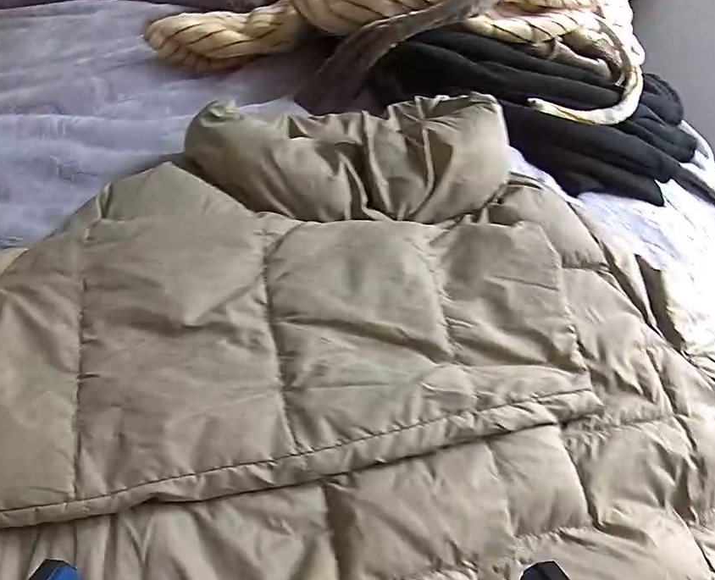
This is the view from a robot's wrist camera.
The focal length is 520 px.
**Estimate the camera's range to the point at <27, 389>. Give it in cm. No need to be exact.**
20 centimeters

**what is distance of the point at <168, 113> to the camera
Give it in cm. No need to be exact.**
46 centimeters

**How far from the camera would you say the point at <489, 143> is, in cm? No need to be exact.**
37 centimeters

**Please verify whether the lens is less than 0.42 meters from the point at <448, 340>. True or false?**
true

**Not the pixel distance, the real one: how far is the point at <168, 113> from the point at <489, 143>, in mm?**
292 millimeters

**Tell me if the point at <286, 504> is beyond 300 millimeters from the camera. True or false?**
false

